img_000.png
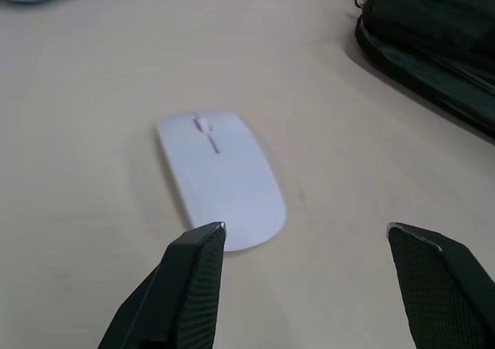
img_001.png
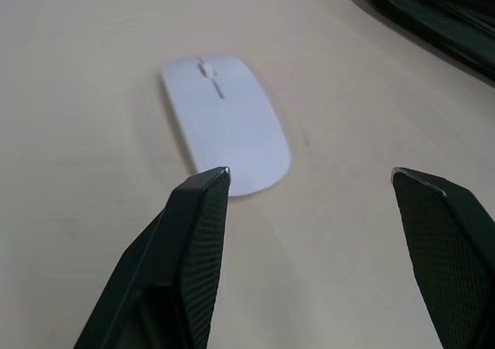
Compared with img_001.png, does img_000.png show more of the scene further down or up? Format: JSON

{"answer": "up"}

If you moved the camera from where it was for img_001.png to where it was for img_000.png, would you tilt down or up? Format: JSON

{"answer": "up"}

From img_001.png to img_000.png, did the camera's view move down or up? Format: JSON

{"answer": "up"}

